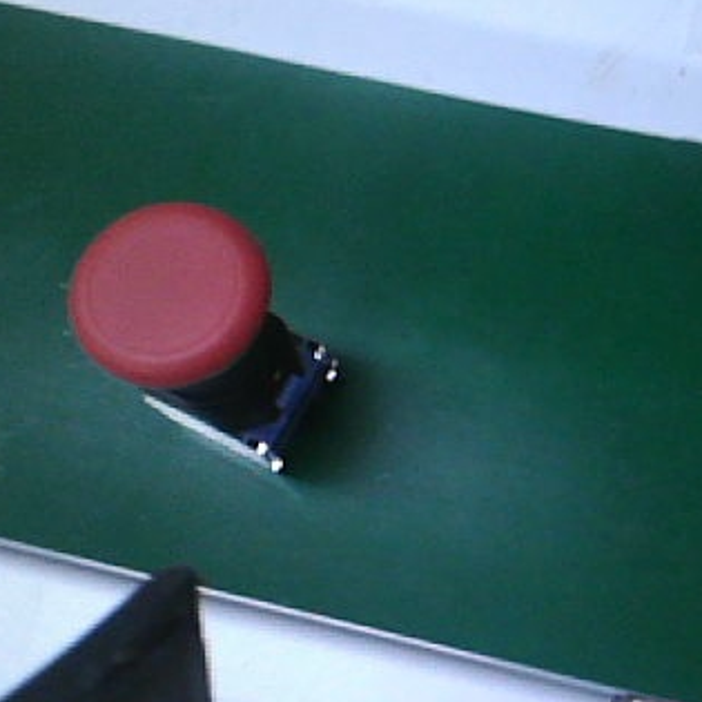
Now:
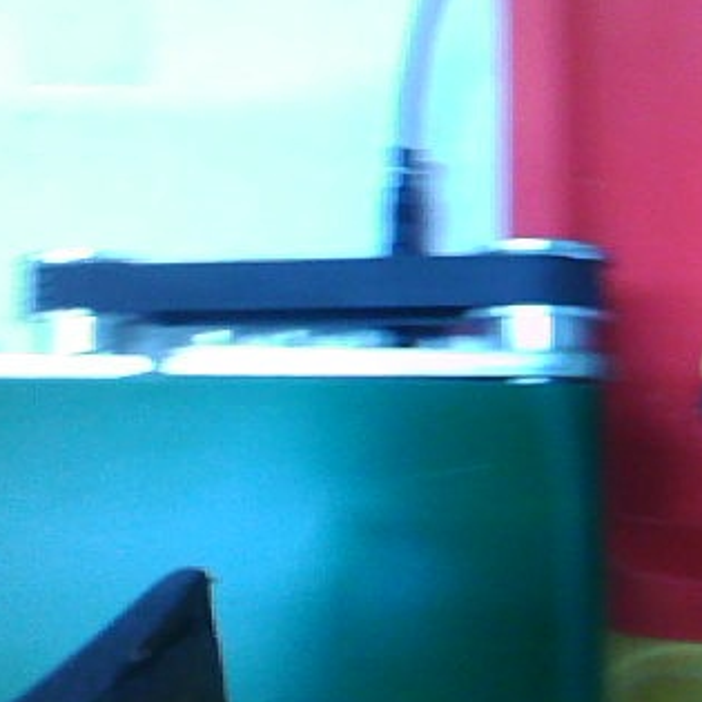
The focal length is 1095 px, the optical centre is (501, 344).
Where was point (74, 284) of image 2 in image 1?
out of view
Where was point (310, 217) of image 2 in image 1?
out of view
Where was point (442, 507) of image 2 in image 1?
out of view
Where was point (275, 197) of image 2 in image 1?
out of view
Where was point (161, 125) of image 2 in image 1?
out of view
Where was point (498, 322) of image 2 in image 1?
out of view
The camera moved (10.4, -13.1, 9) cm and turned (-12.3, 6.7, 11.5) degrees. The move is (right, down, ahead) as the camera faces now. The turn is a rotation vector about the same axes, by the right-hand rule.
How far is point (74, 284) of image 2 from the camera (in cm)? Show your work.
Same point in image 1: out of view, so can't triangulate
Depth ≈ 22.4 cm
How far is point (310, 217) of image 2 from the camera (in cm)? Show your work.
Same point in image 1: out of view, so can't triangulate
Depth ≈ 27.5 cm
